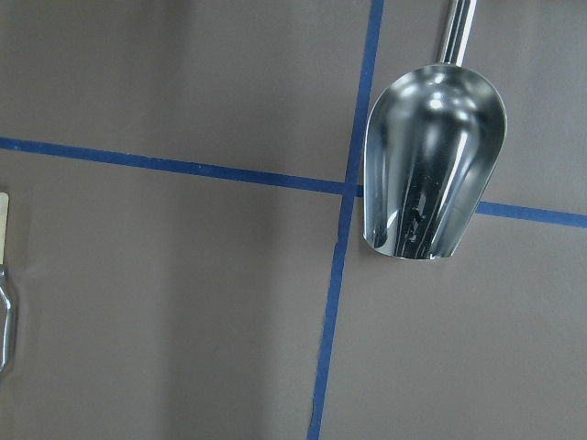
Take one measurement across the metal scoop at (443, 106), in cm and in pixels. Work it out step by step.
True size ≈ 19.3 cm
Edge pixels: (392, 256), (472, 25)
Size in pixels = √((472 - 392)² + (256 - 25)²) = 244 px
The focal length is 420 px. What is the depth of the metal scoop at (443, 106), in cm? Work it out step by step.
Depth = focal length · true size / size in pixels = 420 · 19.3 / 244 = 33.2 cm
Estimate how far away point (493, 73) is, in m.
0.334
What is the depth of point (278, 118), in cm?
34.8
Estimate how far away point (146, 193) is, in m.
0.358
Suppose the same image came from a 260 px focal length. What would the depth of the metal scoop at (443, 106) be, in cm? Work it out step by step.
Depth = focal length · true size / size in pixels = 260 · 19.3 / 244 = 20.6 cm
